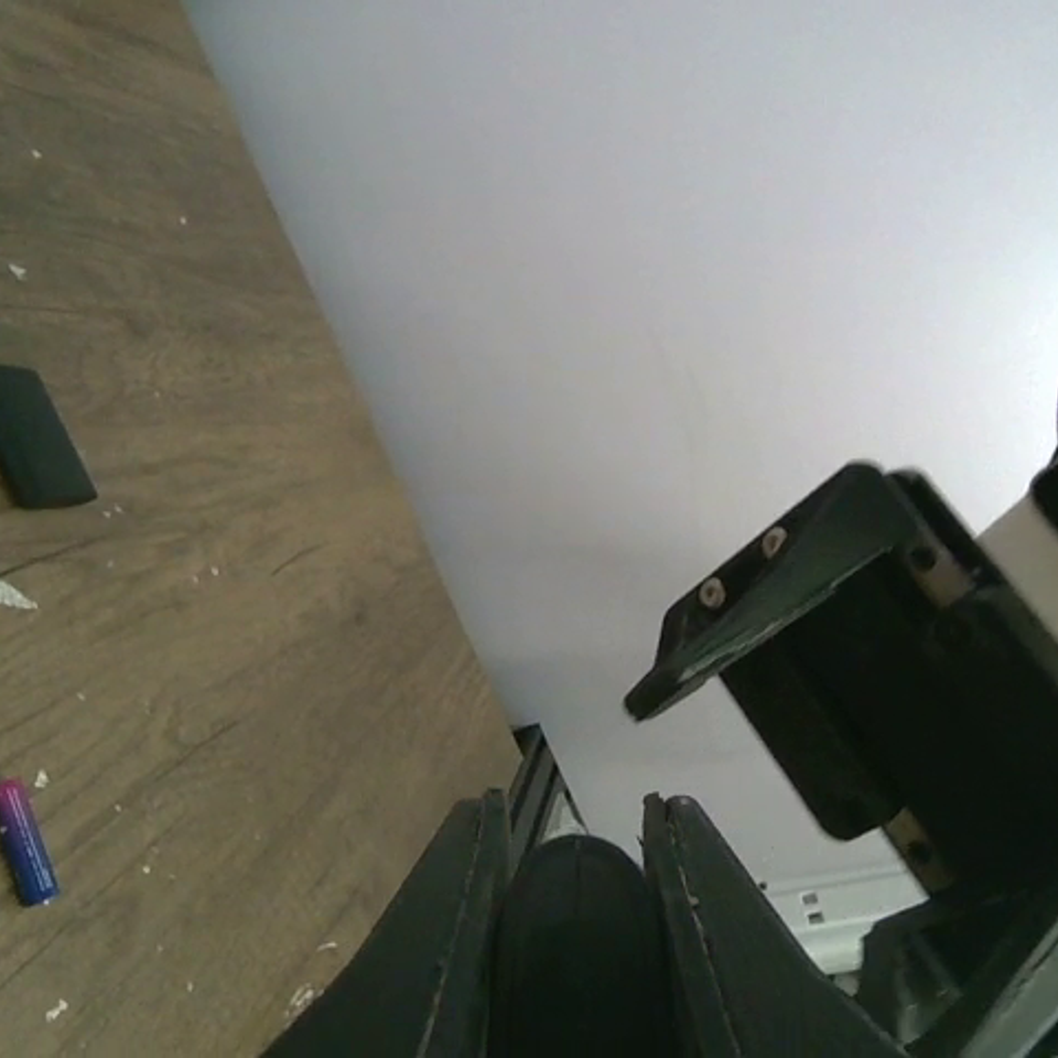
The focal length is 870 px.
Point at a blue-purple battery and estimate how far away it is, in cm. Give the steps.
Position in the image: (20, 838)
Edges: (0, 779), (41, 902)
Size in the image = √((41 - 0)² + (902 - 779)²) = 130 px
Physical size ≈ 4.4 cm
Distance from the camera = focal length × physical size / size in the image = 870 × 4.4 / 130 = 29.4 cm
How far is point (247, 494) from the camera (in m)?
0.510
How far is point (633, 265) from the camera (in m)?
0.717
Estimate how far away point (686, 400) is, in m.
0.738
